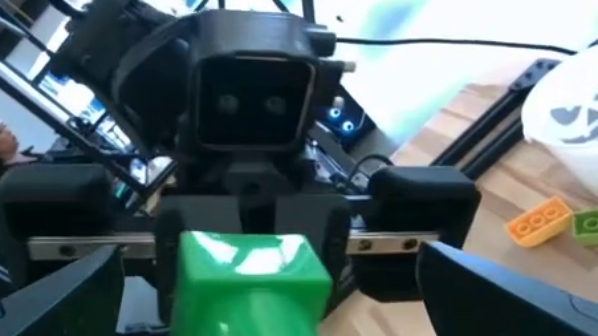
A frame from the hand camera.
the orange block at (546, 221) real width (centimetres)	4
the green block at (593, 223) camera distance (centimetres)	45
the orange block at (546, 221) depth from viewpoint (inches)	19
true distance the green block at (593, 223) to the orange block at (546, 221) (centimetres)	4
